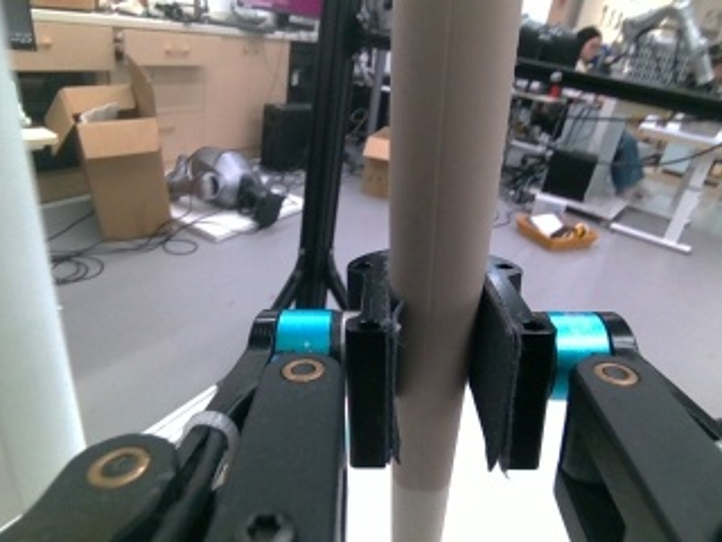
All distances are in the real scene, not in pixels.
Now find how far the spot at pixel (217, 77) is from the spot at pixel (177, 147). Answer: 18.9in
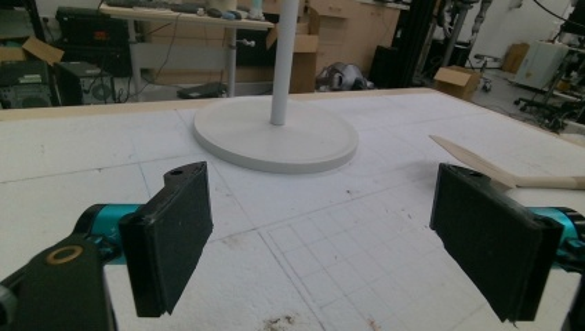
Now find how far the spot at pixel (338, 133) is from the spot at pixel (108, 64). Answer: 96.3in
